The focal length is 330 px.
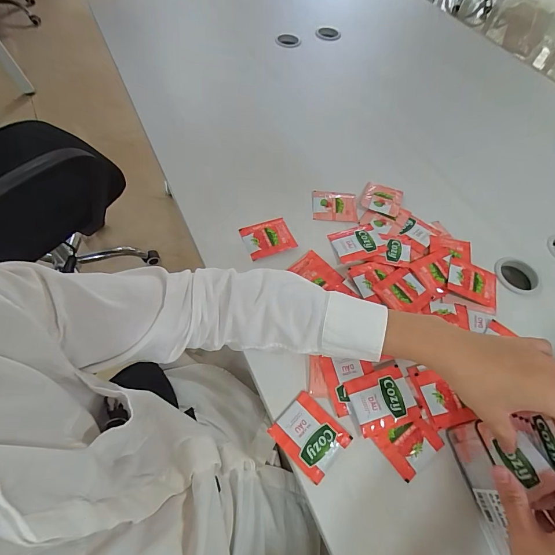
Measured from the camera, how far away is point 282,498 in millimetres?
405

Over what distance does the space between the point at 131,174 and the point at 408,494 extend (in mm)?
1993

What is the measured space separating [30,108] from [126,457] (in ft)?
7.69

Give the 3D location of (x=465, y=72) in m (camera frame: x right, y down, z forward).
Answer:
(0.643, -0.703, 1.130)

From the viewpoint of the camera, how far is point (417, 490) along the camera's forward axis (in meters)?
0.36

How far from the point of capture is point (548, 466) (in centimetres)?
29.8

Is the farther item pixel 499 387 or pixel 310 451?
pixel 310 451

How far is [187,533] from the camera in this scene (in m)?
0.30

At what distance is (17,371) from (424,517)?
0.40 meters

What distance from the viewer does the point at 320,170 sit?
4.667ft

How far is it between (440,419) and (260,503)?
235mm

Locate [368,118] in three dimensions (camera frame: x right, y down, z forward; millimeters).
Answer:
(334, -583, 1211)

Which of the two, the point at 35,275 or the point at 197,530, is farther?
the point at 197,530

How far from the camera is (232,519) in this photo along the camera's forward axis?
0.36 m

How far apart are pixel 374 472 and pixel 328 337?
0.17m

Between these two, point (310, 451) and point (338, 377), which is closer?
point (310, 451)

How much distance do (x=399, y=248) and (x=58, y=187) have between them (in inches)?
33.28

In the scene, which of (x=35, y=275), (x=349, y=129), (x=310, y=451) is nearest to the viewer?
(x=35, y=275)

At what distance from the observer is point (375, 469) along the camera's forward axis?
1.192 ft

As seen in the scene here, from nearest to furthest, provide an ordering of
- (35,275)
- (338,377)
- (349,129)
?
(35,275) < (338,377) < (349,129)

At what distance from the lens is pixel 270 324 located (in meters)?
0.33

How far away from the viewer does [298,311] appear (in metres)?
0.33

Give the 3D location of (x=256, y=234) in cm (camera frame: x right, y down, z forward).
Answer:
(-3.3, -6.8, 51.9)
